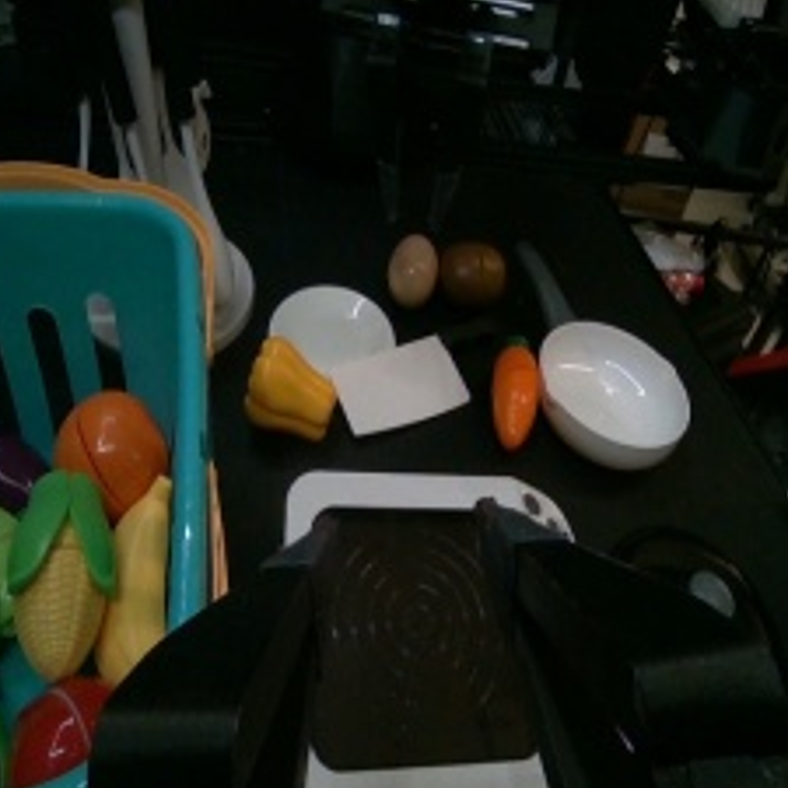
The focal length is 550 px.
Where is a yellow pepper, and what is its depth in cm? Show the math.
Position in the image: (285, 394)
Edges: (250, 377), (335, 398)
Apparent span = sqrt((335 - 250)**2 + (398 - 377)**2) = 88 px
True span ~ 5.8 cm
Depth = focal length * true span / apparent span = 550 * 5.8 / 88 = 36.2 cm
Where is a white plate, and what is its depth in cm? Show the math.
Position in the image: (330, 327)
Edges: (313, 288), (344, 363)
Apparent span = sqrt((344 - 313)**2 + (363 - 288)**2) = 81 px
True span ~ 6.8 cm
Depth = focal length * true span / apparent span = 550 * 6.8 / 81 = 46.2 cm
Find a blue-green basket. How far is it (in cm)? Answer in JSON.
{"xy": [26, 267], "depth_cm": 28.7}
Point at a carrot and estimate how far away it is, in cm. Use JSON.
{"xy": [516, 376], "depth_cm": 42.5}
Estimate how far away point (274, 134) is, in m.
0.628
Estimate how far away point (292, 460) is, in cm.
38.2
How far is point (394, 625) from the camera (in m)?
0.278
